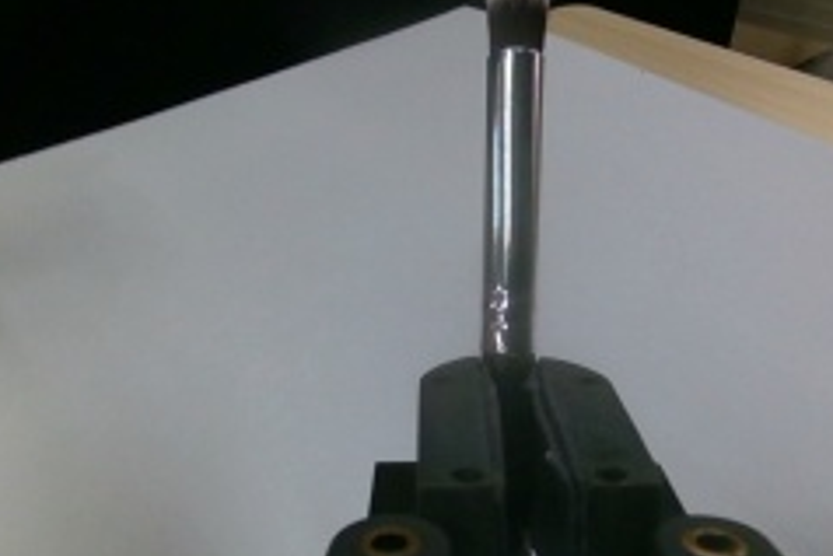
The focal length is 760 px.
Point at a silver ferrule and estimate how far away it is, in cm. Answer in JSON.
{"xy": [512, 106], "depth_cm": 8.3}
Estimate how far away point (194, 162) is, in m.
0.431
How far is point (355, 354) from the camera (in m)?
0.287
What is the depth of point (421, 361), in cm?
28.0
